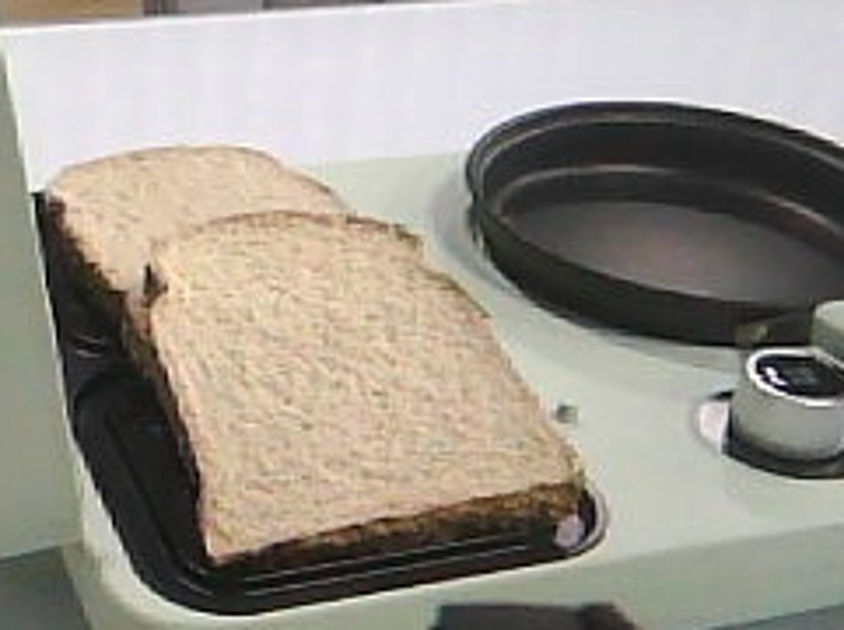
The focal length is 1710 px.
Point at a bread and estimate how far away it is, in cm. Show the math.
Pixel: (348, 400)
Endpoints: (168, 403), (504, 353)
Apparent size = √((504 − 168)² + (403 − 353)²) = 340 px
Real size ≈ 10.4 cm
Distance = focal length × real size ÷ apparent size = 1710 × 10.4 ÷ 340 = 52.3 cm
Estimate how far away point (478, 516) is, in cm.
46.3
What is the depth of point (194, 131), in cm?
84.4
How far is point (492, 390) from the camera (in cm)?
50.0
